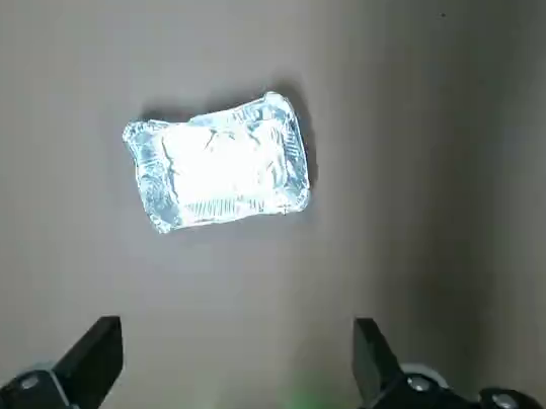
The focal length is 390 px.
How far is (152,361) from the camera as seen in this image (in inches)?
25.63

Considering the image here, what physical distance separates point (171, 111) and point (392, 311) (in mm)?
444

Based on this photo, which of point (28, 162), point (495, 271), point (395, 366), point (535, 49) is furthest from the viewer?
point (495, 271)

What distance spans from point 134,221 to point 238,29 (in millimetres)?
307

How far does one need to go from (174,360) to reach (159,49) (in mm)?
486

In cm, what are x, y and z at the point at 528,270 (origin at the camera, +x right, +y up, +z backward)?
(37.9, -9.9, -59.3)

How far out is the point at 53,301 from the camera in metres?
0.618

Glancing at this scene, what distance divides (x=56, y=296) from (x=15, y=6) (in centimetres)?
42.3

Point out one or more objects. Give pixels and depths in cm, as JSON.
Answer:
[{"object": "pan", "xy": [217, 163], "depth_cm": 54.0}]

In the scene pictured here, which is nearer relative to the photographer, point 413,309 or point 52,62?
point 52,62

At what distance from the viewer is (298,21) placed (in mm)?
495

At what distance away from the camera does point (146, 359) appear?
65.0cm

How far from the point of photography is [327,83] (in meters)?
0.517

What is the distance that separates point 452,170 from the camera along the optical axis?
0.550 metres

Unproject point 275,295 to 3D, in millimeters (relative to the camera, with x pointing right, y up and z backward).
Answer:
(3, -140, -610)

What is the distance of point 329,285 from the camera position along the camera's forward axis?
0.604 metres

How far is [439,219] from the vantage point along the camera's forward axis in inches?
22.48

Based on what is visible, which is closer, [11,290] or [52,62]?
[52,62]
